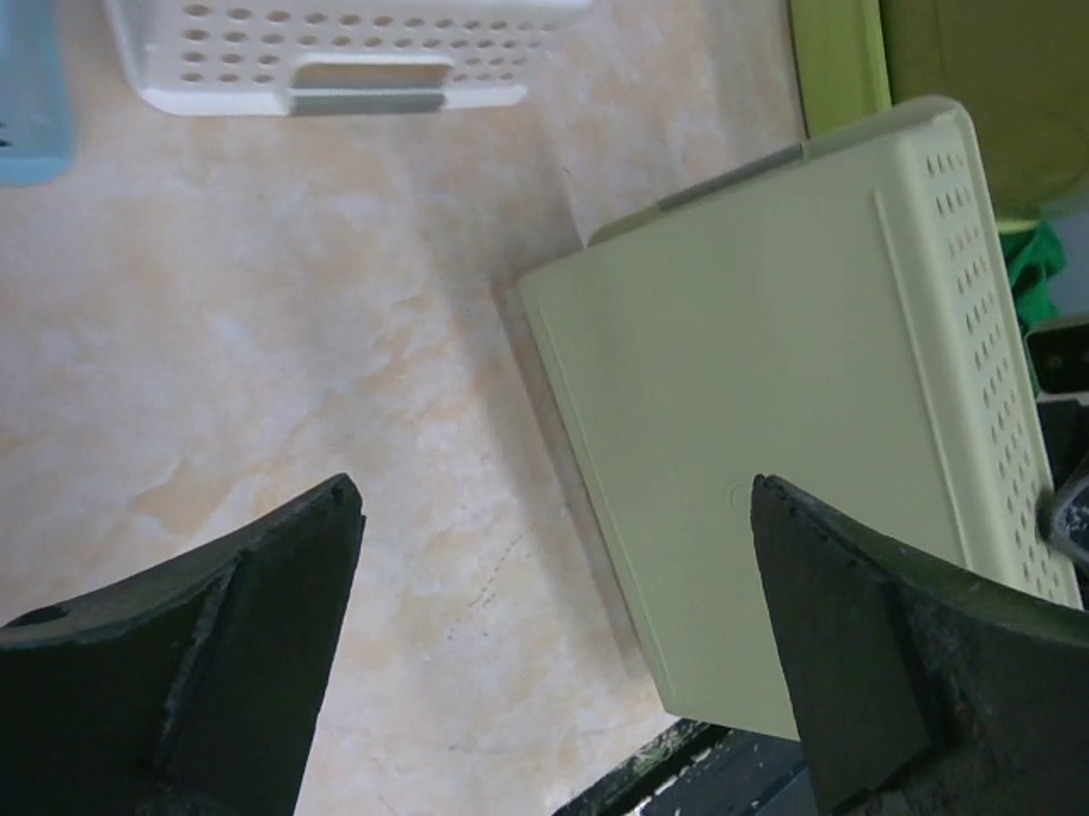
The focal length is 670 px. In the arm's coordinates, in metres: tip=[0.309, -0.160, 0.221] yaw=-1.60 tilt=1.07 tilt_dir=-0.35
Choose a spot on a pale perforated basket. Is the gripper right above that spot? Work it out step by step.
Pale perforated basket: at (213, 58)
Going straight down, the gripper lands at: (356, 489)
Error right in the picture: about -0.074 m
Error up in the picture: about 0.181 m
Picture right, in the arm's axes = (cos(yaw), sin(yaw)) = (cos(-1.60), sin(-1.60)) = (-0.029, -1.000)
Picture up, in the arm's axes = (-sin(yaw), cos(yaw)) = (1.000, -0.029)
Move = error right * picture right + error up * picture up = -0.074 * (-0.029, -1.000) + 0.181 * (1.000, -0.029) = (0.183, 0.069) m
Goal = tip + move = (0.309, -0.160) + (0.183, 0.069) = (0.492, -0.091) m
Length of the move = sqrt(0.183^2 + 0.069^2) = 0.196 m
Lined up (within 0.02 m)? 0.196 >= 0.02, so no
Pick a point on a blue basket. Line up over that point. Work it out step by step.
Blue basket: at (36, 119)
Going straight down, the gripper lands at: (356, 489)
Error right in the picture: about -0.131 m
Error up in the picture: about 0.137 m
Picture right, in the arm's axes = (cos(yaw), sin(yaw)) = (cos(-1.60), sin(-1.60)) = (-0.029, -1.000)
Picture up, in the arm's axes = (-sin(yaw), cos(yaw)) = (1.000, -0.029)
Move = error right * picture right + error up * picture up = -0.131 * (-0.029, -1.000) + 0.137 * (1.000, -0.029) = (0.141, 0.127) m
Goal = tip + move = (0.309, -0.160) + (0.141, 0.127) = (0.450, -0.033) m
Length of the move = sqrt(0.141^2 + 0.127^2) = 0.190 m
Lined up before the move (within 0.02 m)? 0.190 >= 0.02, so no
